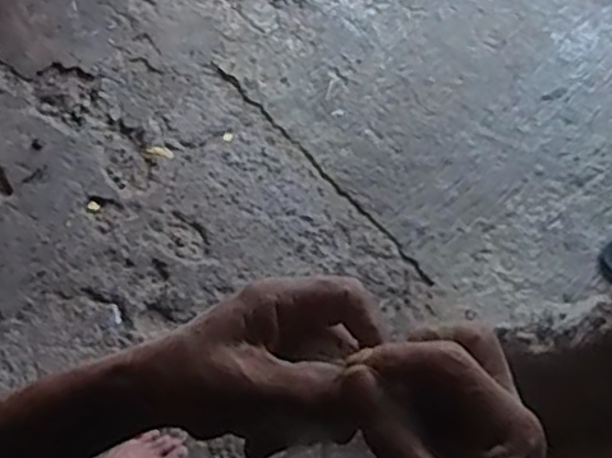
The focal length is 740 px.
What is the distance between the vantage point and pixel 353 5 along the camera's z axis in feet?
5.458

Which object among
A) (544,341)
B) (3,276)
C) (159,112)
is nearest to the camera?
(544,341)

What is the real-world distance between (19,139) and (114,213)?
0.262m

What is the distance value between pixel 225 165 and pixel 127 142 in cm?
21.2

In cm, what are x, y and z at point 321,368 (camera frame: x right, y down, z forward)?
(0.5, 6.5, 36.1)

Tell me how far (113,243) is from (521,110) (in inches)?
36.02

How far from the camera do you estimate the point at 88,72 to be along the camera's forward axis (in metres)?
1.531

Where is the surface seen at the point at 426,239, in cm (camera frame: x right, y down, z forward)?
(23.2, 1.6, 154.1)

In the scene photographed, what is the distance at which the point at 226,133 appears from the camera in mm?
1535

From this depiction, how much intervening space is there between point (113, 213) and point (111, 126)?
195mm

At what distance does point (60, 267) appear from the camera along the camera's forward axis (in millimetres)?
1400

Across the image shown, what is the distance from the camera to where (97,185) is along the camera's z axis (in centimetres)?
145.6

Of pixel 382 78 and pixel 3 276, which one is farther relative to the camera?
pixel 382 78

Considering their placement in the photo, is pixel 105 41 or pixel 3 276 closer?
pixel 3 276

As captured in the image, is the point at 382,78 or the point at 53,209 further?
the point at 382,78

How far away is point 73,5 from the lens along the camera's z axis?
1557mm

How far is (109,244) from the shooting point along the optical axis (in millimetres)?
1432

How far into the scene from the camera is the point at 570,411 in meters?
1.101

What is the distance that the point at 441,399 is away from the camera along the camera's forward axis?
0.347 meters

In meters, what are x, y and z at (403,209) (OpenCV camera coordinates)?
(0.190, -0.043, 1.553)

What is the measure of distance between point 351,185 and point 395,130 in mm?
159

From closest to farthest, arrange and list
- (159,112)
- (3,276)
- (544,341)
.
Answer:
(544,341), (3,276), (159,112)

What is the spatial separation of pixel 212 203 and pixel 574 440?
753mm
